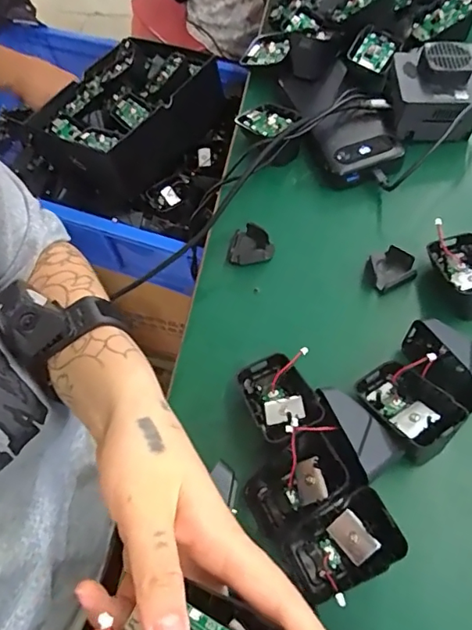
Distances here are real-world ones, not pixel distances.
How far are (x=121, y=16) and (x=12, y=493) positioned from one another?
2.24 m

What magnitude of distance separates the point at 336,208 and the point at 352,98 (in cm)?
11.2

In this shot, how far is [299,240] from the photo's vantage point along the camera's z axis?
0.44 meters

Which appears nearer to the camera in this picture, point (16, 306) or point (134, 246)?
point (16, 306)

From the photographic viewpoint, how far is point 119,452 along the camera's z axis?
0.23 m

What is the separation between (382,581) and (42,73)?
82.8 centimetres

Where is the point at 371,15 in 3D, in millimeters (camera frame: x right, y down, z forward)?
(140, -309, 512)

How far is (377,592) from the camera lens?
324 mm

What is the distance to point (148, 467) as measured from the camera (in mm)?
224

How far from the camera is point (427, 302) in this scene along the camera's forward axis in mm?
411

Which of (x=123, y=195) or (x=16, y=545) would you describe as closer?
(x=16, y=545)

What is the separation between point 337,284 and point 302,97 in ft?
0.72

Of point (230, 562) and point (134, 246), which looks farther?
point (134, 246)

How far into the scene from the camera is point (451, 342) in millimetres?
338

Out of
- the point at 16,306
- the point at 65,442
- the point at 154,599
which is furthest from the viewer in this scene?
the point at 65,442

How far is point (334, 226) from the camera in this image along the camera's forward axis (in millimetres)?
446

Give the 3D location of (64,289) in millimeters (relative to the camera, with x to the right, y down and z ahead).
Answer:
(-121, -18, 349)

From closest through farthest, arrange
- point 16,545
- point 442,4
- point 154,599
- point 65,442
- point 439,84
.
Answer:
point 154,599
point 16,545
point 65,442
point 439,84
point 442,4

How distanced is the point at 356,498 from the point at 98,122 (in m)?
0.63

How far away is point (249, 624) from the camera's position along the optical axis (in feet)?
0.64

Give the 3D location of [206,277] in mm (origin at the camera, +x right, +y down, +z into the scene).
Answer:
(-26, -33, 436)

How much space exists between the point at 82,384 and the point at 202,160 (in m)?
0.58

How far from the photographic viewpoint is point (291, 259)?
1.440 ft
